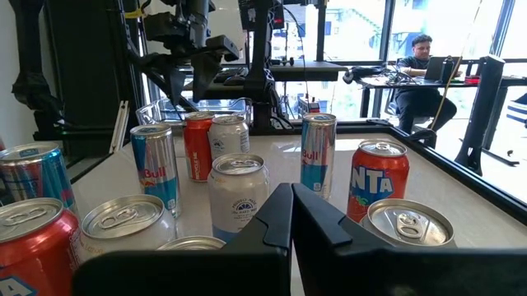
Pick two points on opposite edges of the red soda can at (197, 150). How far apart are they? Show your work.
True size: about 12.6 cm
Opposite edges: (196, 181), (199, 112)
Size in pixels = sqrt((199 - 196)^2 + (181 - 112)^2) = 69 px
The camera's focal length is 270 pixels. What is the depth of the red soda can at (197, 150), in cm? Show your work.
Depth = focal length * true size / size in pixels = 270 * 12.6 / 69 = 49.3 cm
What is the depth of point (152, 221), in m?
0.189
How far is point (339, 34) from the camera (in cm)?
313.5
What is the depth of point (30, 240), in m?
0.188
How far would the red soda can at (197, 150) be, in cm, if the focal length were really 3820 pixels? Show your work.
Depth = focal length * true size / size in pixels = 3820 * 12.6 / 69 = 697.6 cm
